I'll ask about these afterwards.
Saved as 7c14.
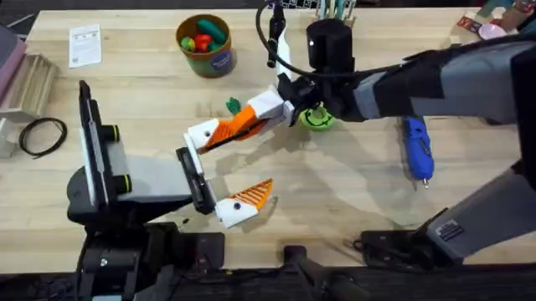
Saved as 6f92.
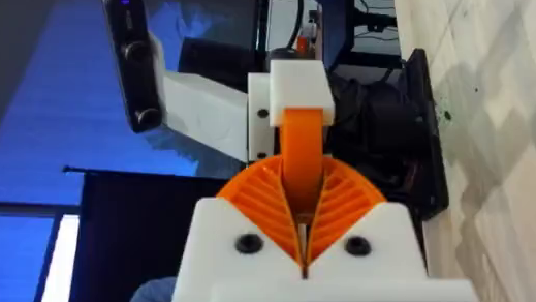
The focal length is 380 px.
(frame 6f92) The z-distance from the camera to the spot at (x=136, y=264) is 1.41 m.
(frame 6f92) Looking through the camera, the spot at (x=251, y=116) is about 0.28 m away.
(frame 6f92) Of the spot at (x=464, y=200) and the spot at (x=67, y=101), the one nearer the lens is the spot at (x=464, y=200).
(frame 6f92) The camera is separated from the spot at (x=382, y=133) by 0.40 m.
